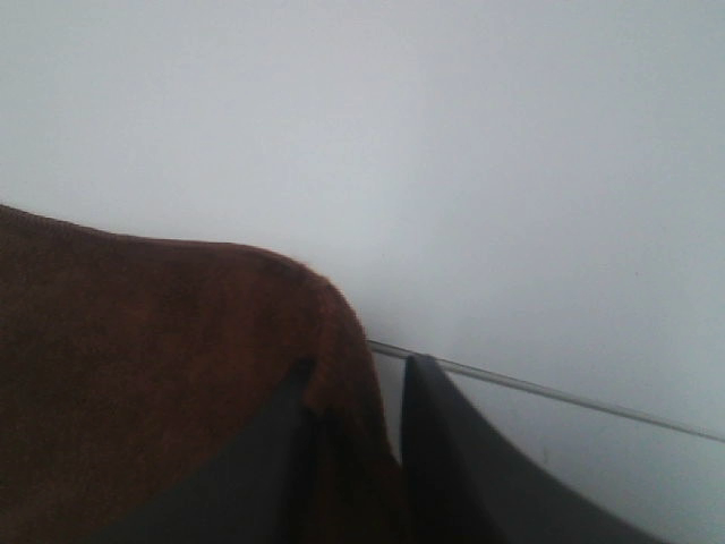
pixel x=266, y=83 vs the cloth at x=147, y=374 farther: Pixel x=266, y=83.
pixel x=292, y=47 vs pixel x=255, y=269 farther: Pixel x=292, y=47.
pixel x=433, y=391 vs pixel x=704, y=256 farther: Pixel x=704, y=256.
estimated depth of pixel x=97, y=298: 0.21 m.
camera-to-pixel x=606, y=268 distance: 0.21 m.
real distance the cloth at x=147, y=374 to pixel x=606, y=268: 0.17 m.
